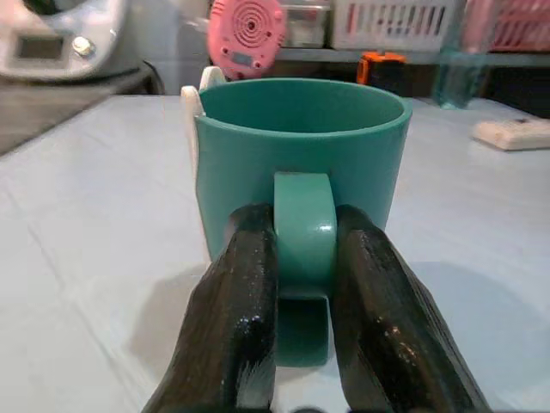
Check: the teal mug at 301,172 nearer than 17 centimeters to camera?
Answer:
Yes.
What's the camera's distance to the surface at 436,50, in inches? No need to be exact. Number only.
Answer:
27
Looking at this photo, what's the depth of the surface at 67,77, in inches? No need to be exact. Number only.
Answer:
27
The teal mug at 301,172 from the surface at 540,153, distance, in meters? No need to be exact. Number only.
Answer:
0.47
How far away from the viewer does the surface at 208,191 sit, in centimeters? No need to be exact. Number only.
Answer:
12
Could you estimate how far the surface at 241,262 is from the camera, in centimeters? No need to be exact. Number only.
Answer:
7
